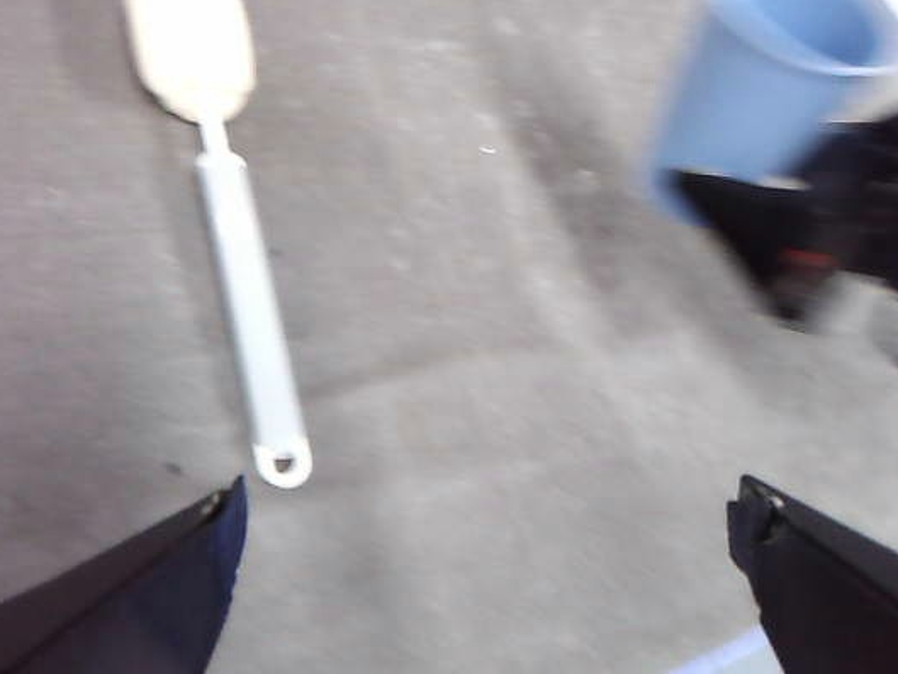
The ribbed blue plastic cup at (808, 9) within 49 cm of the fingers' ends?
Yes
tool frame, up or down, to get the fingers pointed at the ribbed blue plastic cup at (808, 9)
Up
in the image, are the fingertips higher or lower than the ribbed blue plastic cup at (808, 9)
Lower
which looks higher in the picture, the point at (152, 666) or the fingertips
The fingertips
